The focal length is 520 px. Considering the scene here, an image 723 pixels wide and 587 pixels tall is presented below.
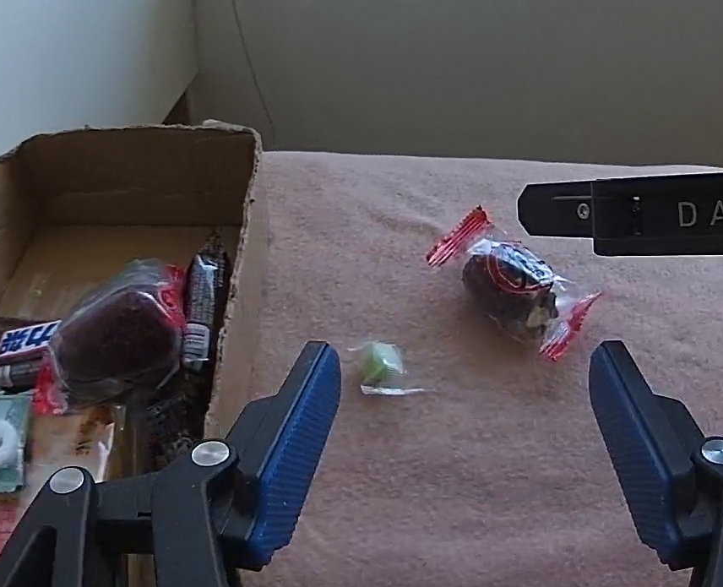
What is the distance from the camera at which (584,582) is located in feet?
0.523

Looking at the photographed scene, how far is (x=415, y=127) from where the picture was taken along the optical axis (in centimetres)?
75.8

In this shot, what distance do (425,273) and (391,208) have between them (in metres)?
0.054

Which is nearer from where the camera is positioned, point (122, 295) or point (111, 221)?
point (122, 295)

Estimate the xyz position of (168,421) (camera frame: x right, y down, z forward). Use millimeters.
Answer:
(-79, 53, 197)

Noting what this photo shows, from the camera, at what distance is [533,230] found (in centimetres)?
17.4

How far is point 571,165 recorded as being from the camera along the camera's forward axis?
343 millimetres

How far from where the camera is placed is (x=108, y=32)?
44.9 cm

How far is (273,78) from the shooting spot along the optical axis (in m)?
0.711

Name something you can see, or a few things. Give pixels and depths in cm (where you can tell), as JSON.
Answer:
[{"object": "clear red-edged snack bag", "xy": [510, 285]}, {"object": "cardboard box", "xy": [240, 197]}, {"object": "small green candy", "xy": [381, 363], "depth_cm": 21.7}]

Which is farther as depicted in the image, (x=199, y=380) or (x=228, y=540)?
(x=199, y=380)

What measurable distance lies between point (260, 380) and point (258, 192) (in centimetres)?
8.3

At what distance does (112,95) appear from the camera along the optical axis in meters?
0.488

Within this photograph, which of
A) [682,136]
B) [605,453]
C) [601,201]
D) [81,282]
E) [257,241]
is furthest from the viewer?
[682,136]

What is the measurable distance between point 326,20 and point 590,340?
23.33 inches

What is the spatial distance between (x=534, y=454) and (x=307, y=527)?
95mm

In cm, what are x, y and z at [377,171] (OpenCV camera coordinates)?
(1.0, -7.8, 33.0)

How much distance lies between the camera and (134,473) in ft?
0.555
